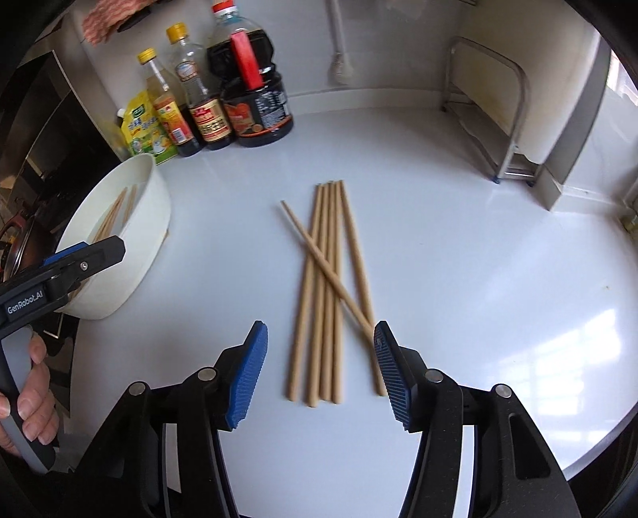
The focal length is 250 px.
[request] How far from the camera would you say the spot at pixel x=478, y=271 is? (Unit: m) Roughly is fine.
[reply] 0.21
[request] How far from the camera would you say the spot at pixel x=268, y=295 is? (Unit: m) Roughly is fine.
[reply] 0.23
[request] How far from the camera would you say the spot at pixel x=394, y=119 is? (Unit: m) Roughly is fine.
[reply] 0.35
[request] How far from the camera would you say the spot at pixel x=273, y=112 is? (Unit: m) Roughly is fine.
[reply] 0.31
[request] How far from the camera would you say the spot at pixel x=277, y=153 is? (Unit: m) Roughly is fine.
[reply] 0.34
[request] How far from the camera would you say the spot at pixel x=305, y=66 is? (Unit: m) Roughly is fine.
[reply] 0.31
